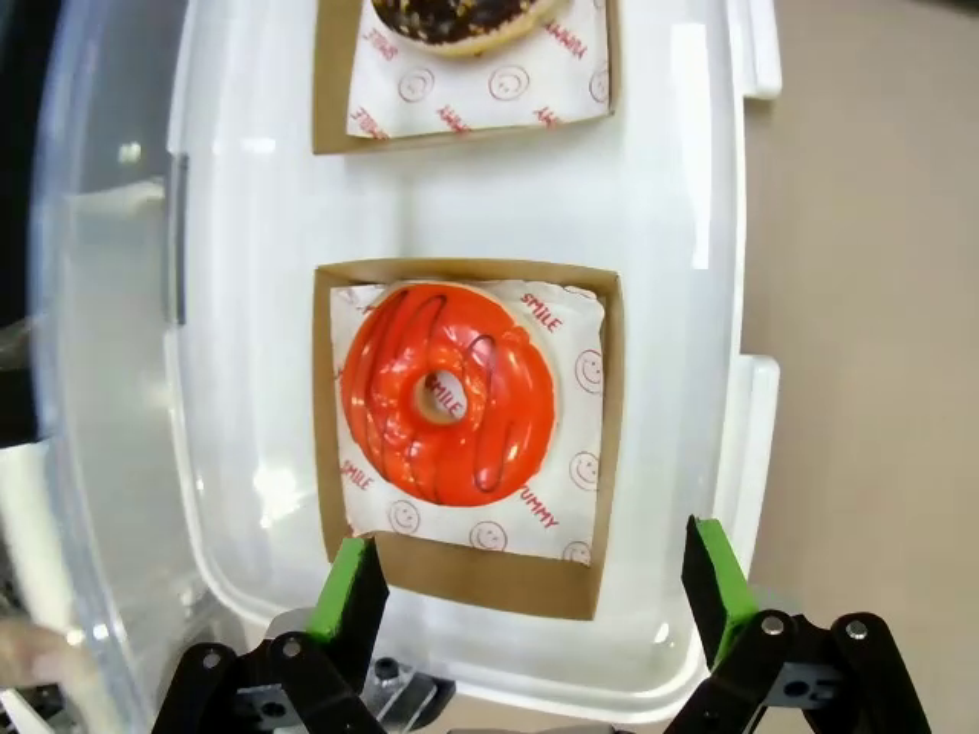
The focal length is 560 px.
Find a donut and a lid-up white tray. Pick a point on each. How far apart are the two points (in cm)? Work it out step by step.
Donut: pixel (470, 459), depth ≈ 21.5 cm
Lid-up white tray: pixel (634, 194), depth ≈ 21.0 cm
Difference in the image plane ≈ 12.4 cm
Depth difference = 21.5 - 21.0 = 0.5 cm
Total distance = √(difference in the image plane² + depth difference²) = √(12.4² + 0.5²) = 12.4 cm
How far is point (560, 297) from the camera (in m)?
0.215
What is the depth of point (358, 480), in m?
0.262
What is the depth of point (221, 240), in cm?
28.5
